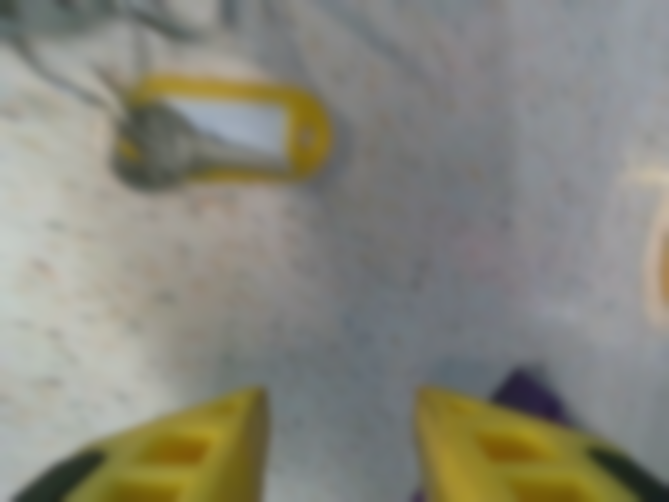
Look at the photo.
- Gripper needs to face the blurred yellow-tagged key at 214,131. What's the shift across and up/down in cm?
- Left by 2.9 cm / up by 5.7 cm
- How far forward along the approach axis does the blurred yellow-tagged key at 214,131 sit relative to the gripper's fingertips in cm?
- Approx. 2.6 cm
